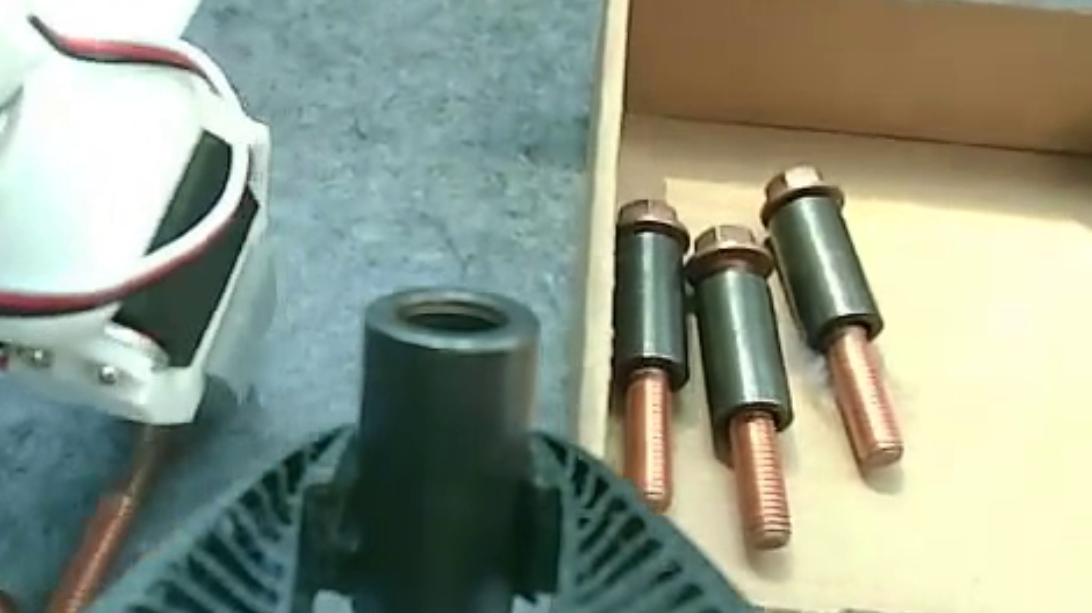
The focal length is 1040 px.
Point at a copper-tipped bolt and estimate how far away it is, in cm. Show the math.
Pixel: (830, 296)
Endpoints: (790, 167), (884, 464)
Apparent span = √((884 - 790)² + (464 - 167)²) = 312 px
Physical span ≈ 7.5 cm
Distance = focal length · physical span / apparent span = 1040 · 7.5 / 312 = 25.0 cm
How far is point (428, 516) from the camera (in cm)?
10.1
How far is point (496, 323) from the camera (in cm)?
10.6
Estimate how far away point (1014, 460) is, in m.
0.23
